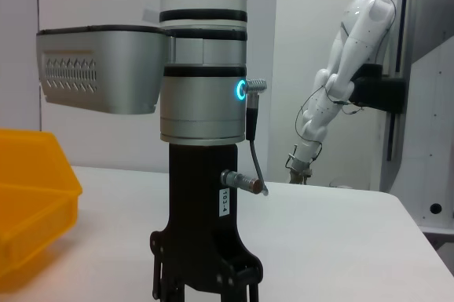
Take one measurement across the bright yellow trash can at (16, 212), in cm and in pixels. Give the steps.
Real span: about 16.5 cm
Edge pixels: (16, 130), (16, 285)
Span in pixels = 285 - 130 = 155 px
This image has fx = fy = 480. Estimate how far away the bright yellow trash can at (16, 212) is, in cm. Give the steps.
Depth = focal length * real span / span in pixels = 480 * 16.5 / 155 = 51.1 cm
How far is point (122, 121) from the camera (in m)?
0.829
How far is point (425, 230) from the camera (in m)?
1.925
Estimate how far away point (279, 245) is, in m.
0.544
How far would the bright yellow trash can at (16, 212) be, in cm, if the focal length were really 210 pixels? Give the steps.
Depth = focal length * real span / span in pixels = 210 * 16.5 / 155 = 22.4 cm
